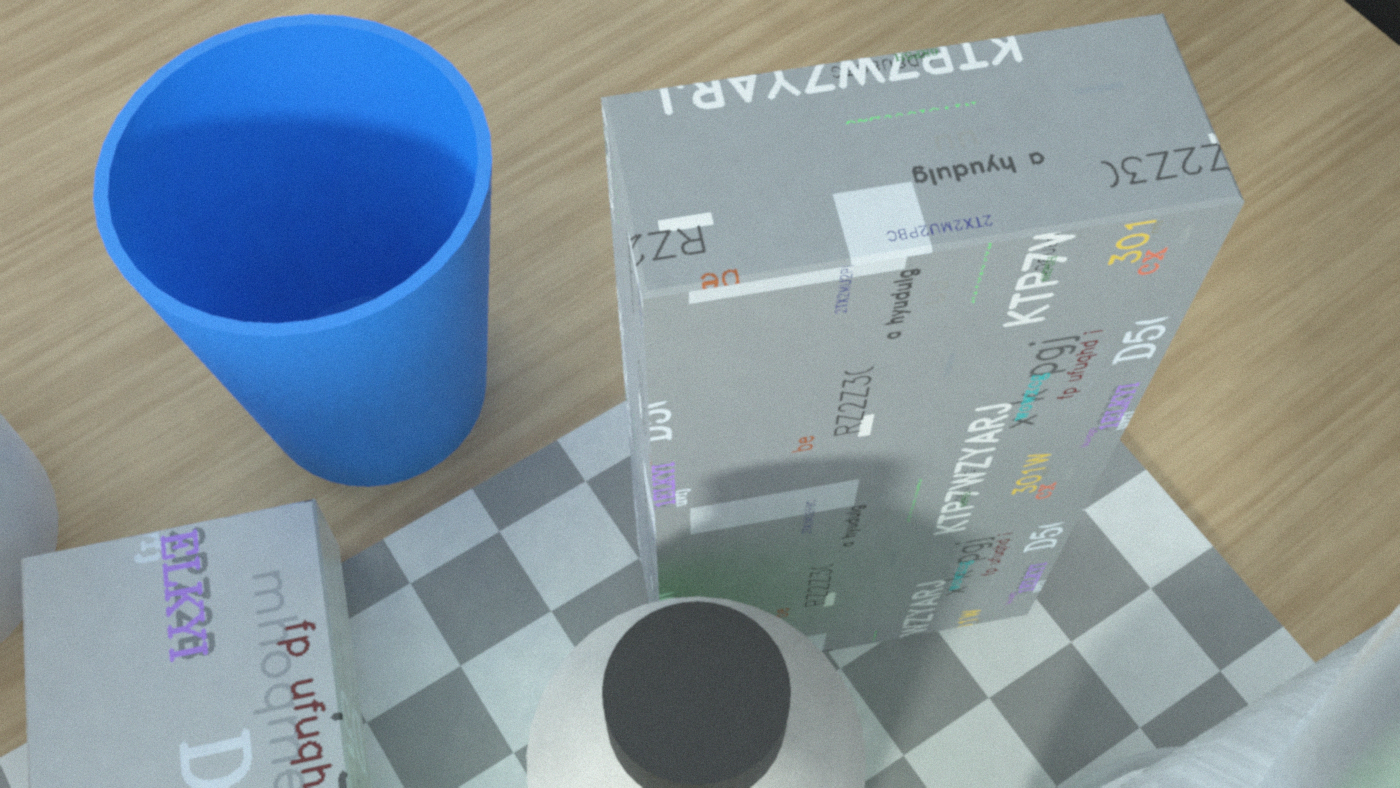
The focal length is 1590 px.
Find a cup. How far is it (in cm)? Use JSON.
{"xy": [311, 227], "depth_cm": 40.5}
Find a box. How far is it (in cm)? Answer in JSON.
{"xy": [900, 315], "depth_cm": 24.6}
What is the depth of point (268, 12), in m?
0.484
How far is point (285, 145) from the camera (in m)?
0.382
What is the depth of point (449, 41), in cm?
47.9
